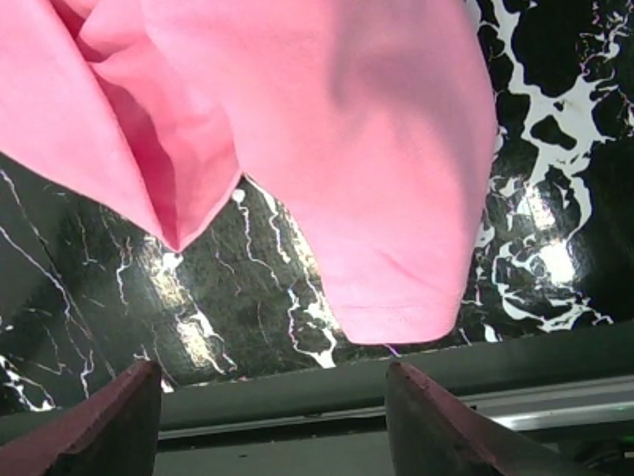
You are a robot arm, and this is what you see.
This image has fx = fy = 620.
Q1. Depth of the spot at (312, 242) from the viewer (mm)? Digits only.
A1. 279

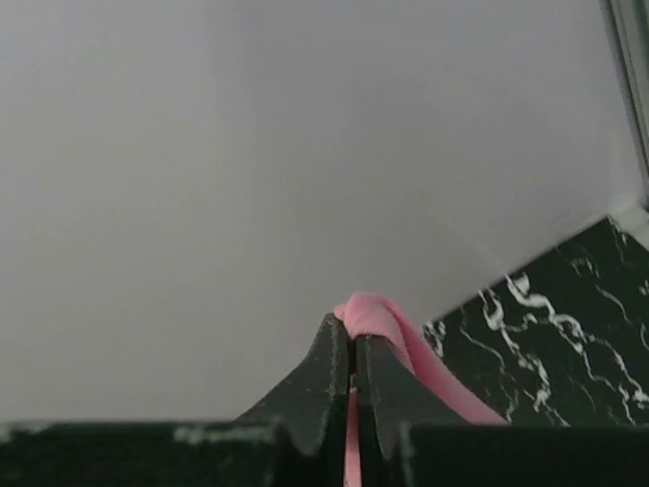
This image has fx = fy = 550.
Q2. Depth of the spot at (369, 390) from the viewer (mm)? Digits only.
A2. 93

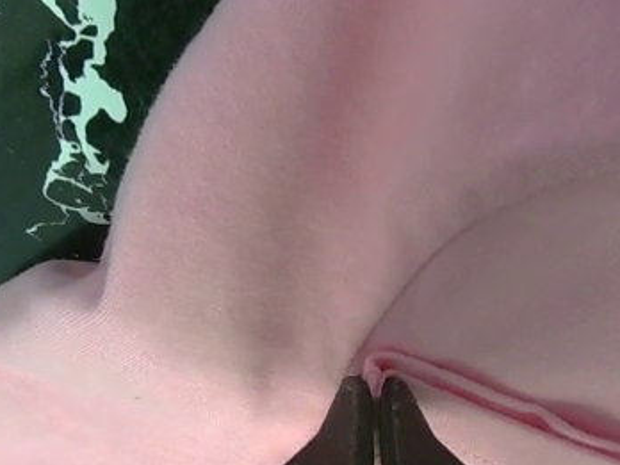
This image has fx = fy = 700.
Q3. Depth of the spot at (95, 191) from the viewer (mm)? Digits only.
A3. 155

